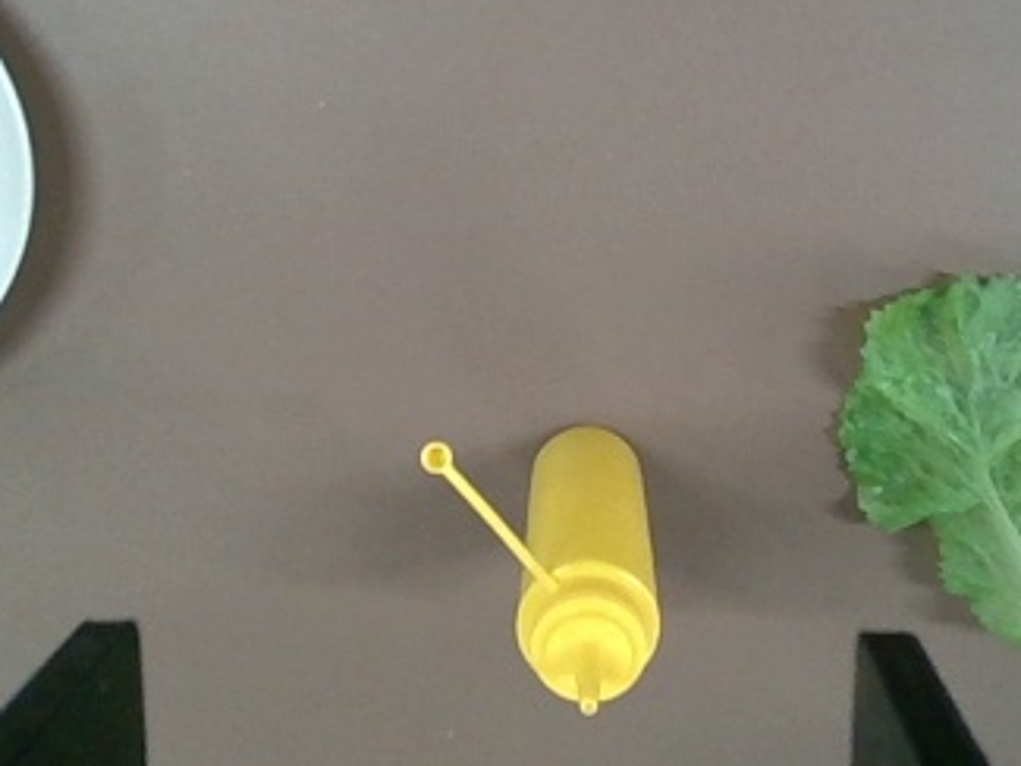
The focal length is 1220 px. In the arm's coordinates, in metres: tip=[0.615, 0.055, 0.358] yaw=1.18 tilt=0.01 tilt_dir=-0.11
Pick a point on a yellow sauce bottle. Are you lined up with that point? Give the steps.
Yellow sauce bottle: at (592, 620)
Going straight down, the gripper lands at: (552, 247)
Error right in the picture ≈ 0.014 m
Error up in the picture ≈ -0.097 m
Picture right, in the arm's axes = (cos(yaw), sin(yaw)) = (cos(1.18), sin(1.18)) = (0.381, 0.925)
Picture up, in the arm's axes = (-sin(yaw), cos(yaw)) = (-0.925, 0.381)
Move = error right * picture right + error up * picture up = 0.014 * (0.381, 0.925) + (-0.097) * (-0.925, 0.381) = (0.095, -0.024) m
Target = tip + move = (0.615, 0.055) + (0.095, -0.024) = (0.710, 0.031) m
Distance to move = sqrt(0.095^2 + (-0.024)^2) = 0.098 m
Lined up (within 0.02 m)? 0.098 >= 0.02, so no
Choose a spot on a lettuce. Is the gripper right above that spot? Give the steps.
Lettuce: at (975, 400)
Going straight down, the gripper lands at: (552, 247)
Error right in the picture ≈ 0.178 m
Error up in the picture ≈ -0.065 m
Picture right, in the arm's axes = (cos(yaw), sin(yaw)) = (cos(1.18), sin(1.18)) = (0.381, 0.925)
Picture up, in the arm's axes = (-sin(yaw), cos(yaw)) = (-0.925, 0.381)
Move = error right * picture right + error up * picture up = 0.178 * (0.381, 0.925) + (-0.065) * (-0.925, 0.381) = (0.128, 0.140) m
Target = tip + move = (0.615, 0.055) + (0.128, 0.140) = (0.743, 0.195) m
Distance to move = sqrt(0.128^2 + 0.140^2) = 0.190 m
Lined up (within 0.02 m)? 0.190 >= 0.02, so no
